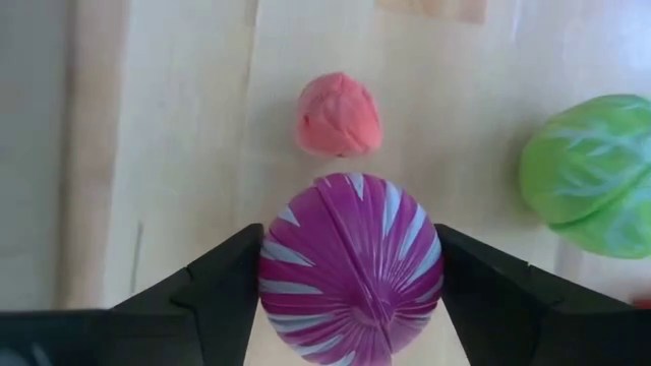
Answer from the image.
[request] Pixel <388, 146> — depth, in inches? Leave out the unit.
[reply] 5.1
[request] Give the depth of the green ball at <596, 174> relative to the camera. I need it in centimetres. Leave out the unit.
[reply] 9.4
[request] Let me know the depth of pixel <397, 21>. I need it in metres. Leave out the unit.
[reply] 0.128
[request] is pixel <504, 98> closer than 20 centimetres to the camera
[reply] Yes
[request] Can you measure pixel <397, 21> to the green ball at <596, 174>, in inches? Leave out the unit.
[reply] 3.3
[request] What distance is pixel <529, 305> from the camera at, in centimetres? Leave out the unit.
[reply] 6.4
